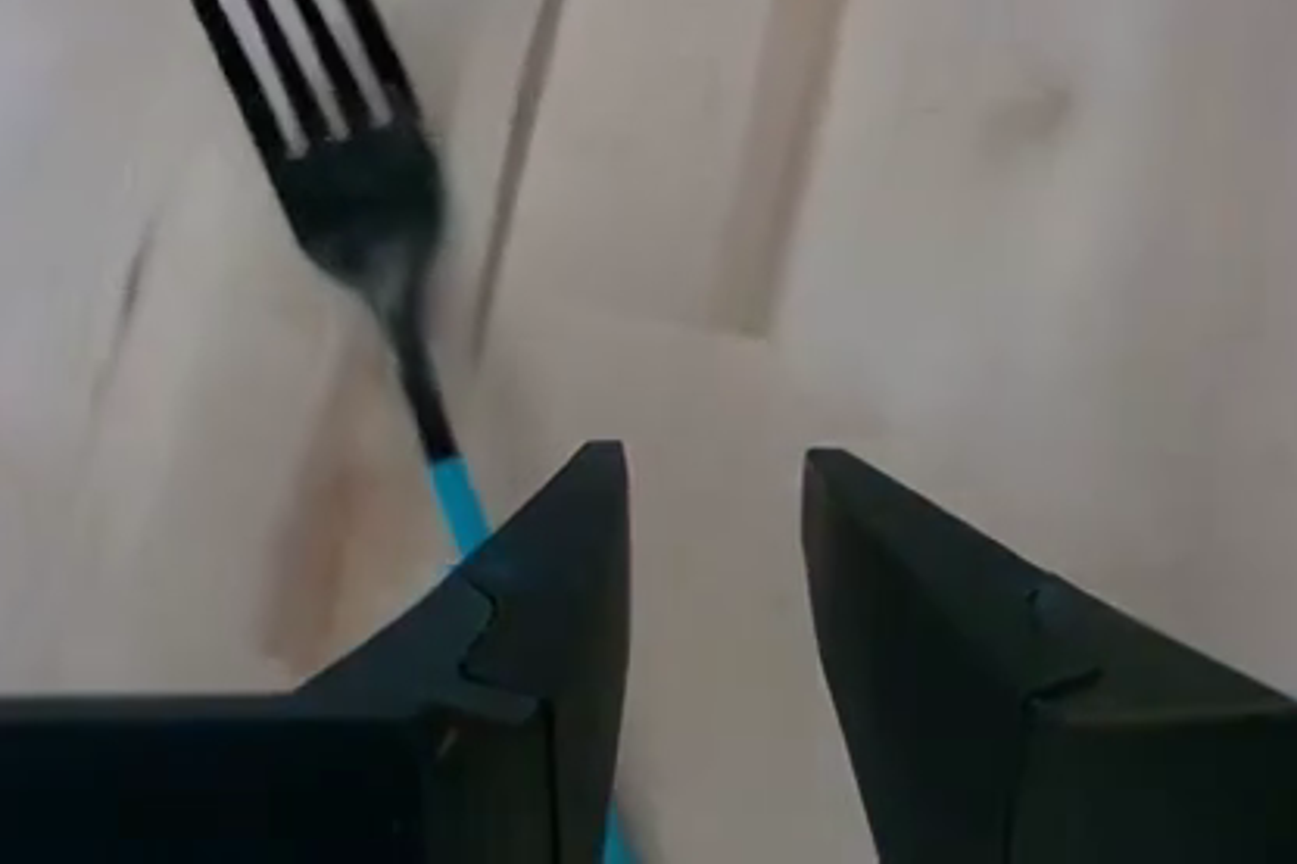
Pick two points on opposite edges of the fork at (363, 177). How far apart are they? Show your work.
Actual size ≈ 2.5 cm
Endpoints: (286, 212), (431, 148)
Size in pixels = √((431 − 286)² + (212 − 148)²) = 158 px
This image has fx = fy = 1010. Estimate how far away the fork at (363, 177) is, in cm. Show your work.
Distance = focal length × actual size ÷ size in pixels = 1010 × 2.5 ÷ 158 = 16.0 cm
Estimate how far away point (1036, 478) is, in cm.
15.2
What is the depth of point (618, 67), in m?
0.160
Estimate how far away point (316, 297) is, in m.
0.158
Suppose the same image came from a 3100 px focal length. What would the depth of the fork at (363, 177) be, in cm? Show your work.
Distance = focal length × actual size ÷ size in pixels = 3100 × 2.5 ÷ 158 = 49.1 cm
